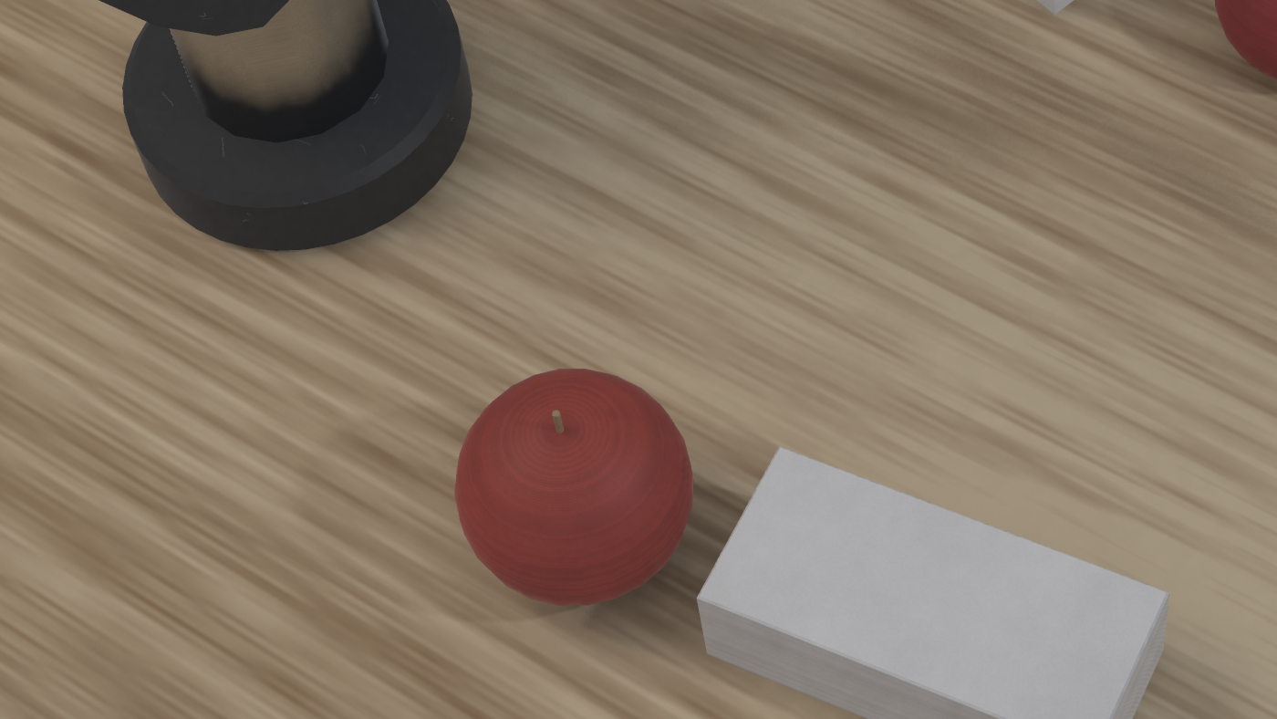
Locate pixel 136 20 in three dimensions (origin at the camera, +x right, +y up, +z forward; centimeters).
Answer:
(-19.9, 13.4, 113.2)

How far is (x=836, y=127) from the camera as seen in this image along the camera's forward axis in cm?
106.6

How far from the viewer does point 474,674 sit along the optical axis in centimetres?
95.8

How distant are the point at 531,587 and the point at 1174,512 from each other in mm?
219

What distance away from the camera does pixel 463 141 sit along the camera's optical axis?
1081mm

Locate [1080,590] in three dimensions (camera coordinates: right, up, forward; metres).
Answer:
(0.140, -0.073, 0.905)

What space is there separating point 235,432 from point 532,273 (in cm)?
12.2

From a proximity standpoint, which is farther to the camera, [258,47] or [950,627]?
[258,47]

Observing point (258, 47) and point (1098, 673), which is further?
point (258, 47)

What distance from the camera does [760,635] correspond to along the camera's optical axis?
919 mm

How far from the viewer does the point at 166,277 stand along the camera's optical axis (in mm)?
1062

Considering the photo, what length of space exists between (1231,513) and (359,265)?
0.33 meters

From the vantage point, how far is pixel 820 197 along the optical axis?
1050mm

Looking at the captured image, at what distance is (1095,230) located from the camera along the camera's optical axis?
1.03 m

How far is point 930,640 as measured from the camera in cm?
90.1

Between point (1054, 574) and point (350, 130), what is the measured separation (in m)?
0.31

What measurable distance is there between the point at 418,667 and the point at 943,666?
183 mm

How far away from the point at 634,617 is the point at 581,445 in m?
0.08

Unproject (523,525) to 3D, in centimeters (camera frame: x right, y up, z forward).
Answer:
(-3.7, -5.3, 91.6)

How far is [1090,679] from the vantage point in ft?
2.91

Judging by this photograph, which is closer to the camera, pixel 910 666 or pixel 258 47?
pixel 910 666
